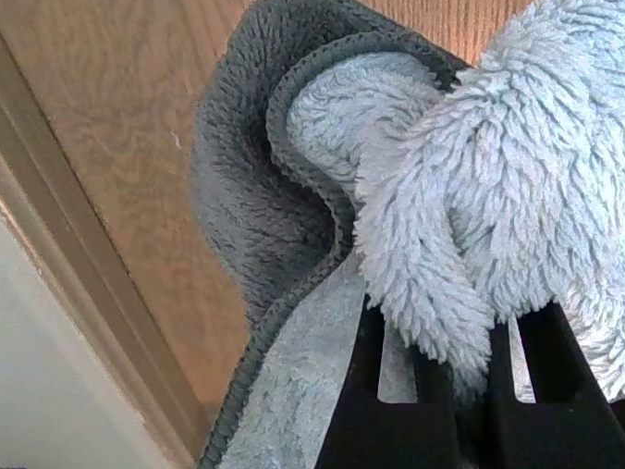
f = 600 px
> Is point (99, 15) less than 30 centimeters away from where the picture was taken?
No.
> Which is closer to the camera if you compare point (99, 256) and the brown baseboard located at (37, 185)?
The brown baseboard located at (37, 185).
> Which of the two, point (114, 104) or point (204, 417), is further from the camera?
Point (204, 417).
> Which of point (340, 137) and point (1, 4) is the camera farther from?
Point (1, 4).
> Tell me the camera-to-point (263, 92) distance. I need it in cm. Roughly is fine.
13 centimeters.
